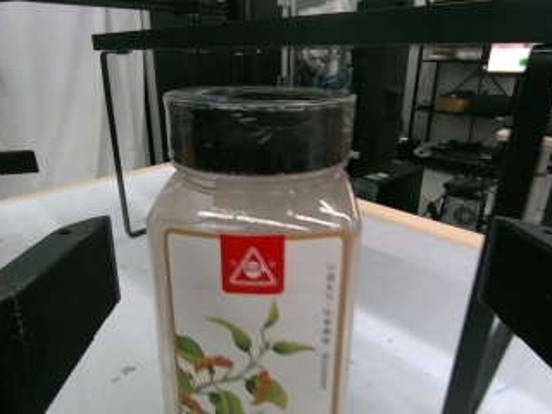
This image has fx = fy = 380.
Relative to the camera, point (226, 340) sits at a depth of 119 millimeters.
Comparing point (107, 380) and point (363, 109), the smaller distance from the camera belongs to point (107, 380).
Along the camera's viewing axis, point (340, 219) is 113 millimeters out.
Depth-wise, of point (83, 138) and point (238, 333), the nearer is point (238, 333).
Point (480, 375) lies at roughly 181 millimeters from the camera.
